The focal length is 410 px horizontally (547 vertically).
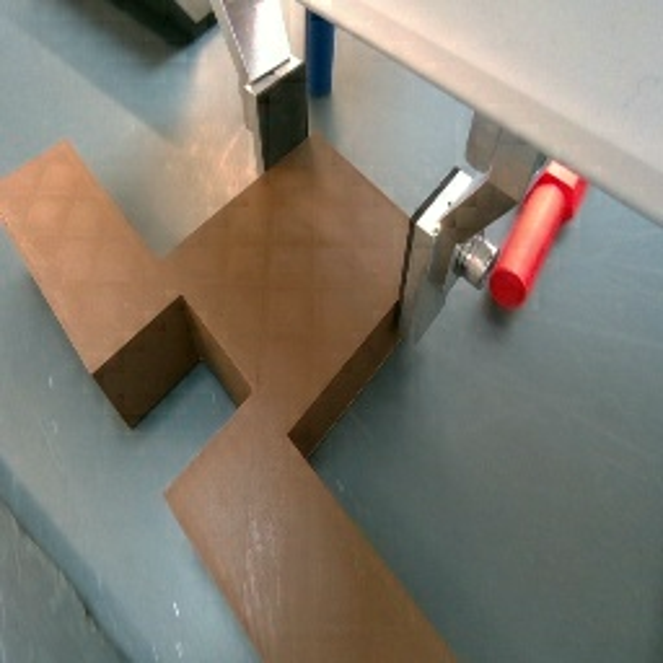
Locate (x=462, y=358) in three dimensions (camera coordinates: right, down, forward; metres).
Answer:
(0.053, 0.008, 0.155)

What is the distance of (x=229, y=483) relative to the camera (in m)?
0.11

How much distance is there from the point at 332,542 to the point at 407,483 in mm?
43

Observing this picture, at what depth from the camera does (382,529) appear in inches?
5.09

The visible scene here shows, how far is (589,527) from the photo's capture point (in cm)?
13.2

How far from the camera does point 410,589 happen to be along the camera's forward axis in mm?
123

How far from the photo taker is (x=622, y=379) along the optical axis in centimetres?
15.5

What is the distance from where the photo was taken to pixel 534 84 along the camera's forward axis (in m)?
0.06

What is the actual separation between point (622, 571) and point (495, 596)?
0.140 feet

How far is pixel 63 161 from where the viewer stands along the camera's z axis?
153mm

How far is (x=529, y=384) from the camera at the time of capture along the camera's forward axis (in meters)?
0.15

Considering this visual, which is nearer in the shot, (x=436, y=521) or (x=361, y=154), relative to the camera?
(x=436, y=521)

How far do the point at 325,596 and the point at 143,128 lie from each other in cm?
18.3

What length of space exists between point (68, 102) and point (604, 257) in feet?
0.86

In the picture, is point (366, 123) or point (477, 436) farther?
point (366, 123)

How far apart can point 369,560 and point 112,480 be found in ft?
0.28

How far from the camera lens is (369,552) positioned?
100 millimetres

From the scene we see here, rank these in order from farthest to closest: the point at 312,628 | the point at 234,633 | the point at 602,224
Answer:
the point at 602,224 → the point at 234,633 → the point at 312,628

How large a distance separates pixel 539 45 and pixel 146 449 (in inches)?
5.30

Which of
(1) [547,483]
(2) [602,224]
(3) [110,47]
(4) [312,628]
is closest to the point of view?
(4) [312,628]

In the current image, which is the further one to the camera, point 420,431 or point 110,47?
point 110,47

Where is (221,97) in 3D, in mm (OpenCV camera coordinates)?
(-54, -92, 210)

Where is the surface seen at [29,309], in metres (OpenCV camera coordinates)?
(-0.114, -0.006, 0.154)
